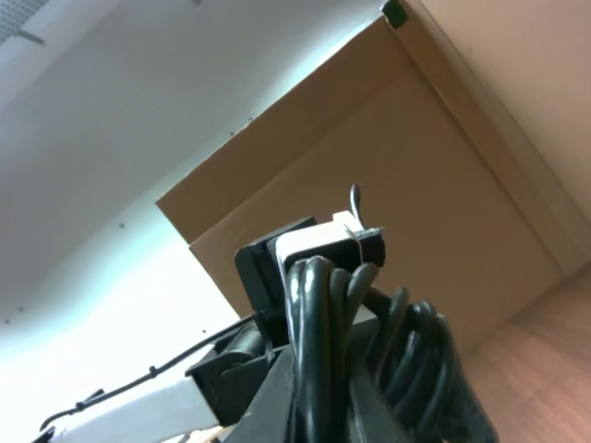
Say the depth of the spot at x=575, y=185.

31.6 in

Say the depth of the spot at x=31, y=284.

105.7 in

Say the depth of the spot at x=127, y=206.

100.3 in

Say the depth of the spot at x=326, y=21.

90.3 in

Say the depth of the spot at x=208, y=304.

99.5 in

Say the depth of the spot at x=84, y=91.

98.6 in

